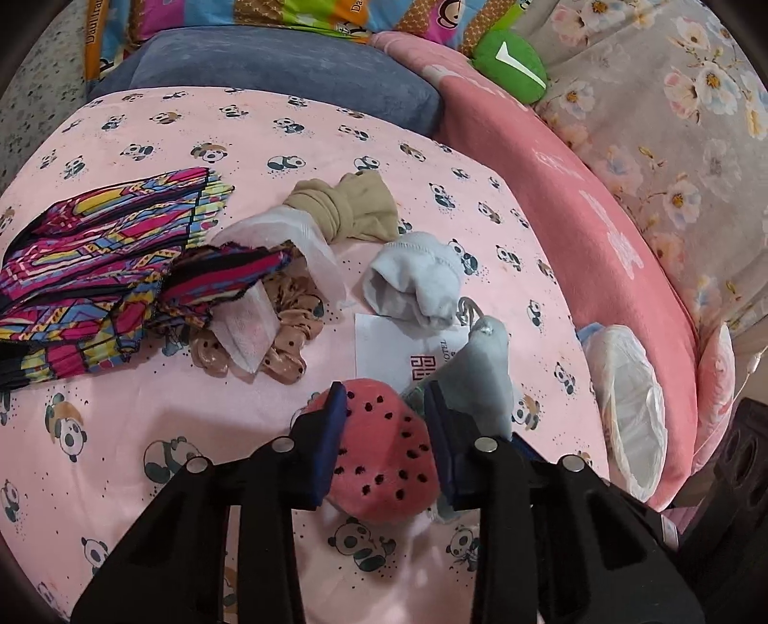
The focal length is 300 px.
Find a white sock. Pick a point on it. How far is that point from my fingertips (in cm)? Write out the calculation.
Where the fingertips would meet: pixel (384, 388), depth ≈ 13.1 cm
White sock: pixel (413, 283), depth ≈ 15.9 cm
Forward = object depth - fingertip depth = 15.9 - 13.1 = 2.8 cm
Right of the fingertips ≈ 1.6 cm
Down from the fingertips ≈ -5.0 cm
Straight-line distance = sqrt(forward^2 + right^2 + down^2) = sqrt(2.8^2 + 1.6^2 + (-5.0)^2) = 5.9 cm
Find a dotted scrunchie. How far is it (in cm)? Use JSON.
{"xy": [288, 327], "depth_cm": 14.3}
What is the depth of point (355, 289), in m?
0.189
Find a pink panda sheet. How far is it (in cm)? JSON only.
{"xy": [144, 408], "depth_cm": 10.3}
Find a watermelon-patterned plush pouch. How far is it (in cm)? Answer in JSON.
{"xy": [384, 456], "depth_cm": 11.2}
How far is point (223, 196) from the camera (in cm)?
17.3
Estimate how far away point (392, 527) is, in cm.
12.6
